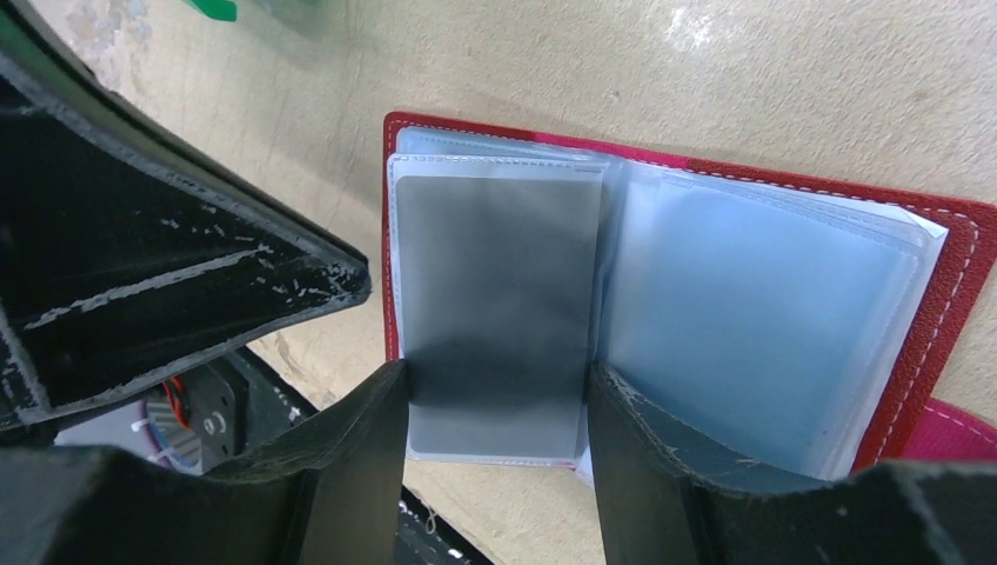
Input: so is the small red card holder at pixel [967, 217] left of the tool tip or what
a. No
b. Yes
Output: a.
